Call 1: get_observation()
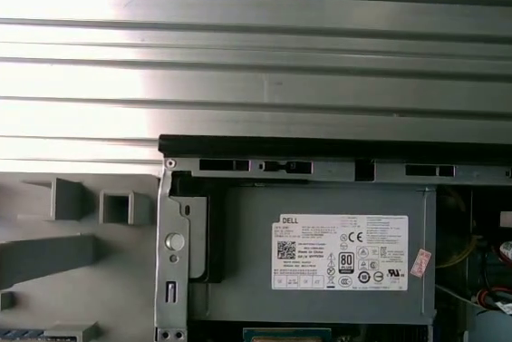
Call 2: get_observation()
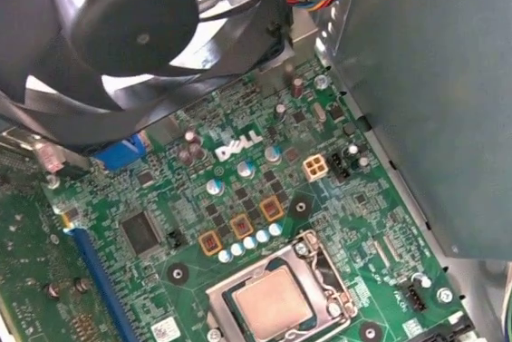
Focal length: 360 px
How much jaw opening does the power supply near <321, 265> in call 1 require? Something like 3.1 in.
